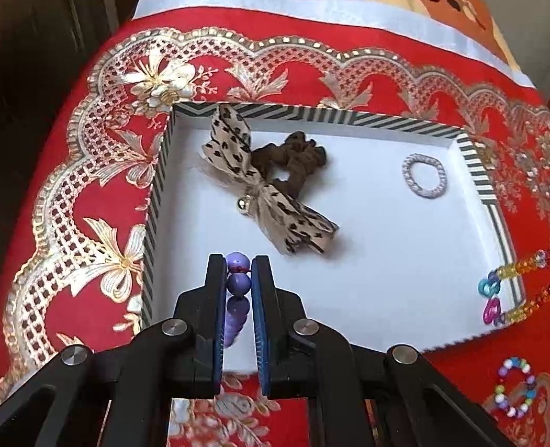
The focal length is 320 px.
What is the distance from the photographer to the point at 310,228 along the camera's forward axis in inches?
9.94

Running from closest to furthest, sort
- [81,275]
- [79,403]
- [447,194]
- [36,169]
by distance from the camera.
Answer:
[79,403] → [81,275] → [36,169] → [447,194]

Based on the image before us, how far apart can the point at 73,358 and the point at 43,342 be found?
19.4cm

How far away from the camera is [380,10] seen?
1.211 feet

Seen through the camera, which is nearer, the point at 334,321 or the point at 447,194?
the point at 334,321

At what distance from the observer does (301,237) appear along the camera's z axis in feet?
0.826

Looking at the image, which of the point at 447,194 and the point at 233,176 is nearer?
the point at 233,176

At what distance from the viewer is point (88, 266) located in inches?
8.96

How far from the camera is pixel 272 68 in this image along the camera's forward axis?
13.43 inches

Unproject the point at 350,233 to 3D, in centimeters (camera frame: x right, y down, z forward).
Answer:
(6.7, 0.9, 27.9)

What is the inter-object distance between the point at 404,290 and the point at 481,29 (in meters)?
0.519

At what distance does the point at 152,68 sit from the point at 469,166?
15.23 inches

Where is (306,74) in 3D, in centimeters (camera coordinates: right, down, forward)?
(4.1, -17.1, 34.6)

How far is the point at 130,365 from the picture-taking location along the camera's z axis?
0.064 m

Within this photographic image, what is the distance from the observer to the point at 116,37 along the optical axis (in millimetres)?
332

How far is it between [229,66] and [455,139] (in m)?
0.285

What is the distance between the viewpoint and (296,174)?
27.4 centimetres

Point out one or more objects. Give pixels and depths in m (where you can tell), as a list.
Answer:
- white tray (481, 172): 0.302 m
- multicoloured bead bracelet (516, 387)
- bed (73, 214): 0.244 m
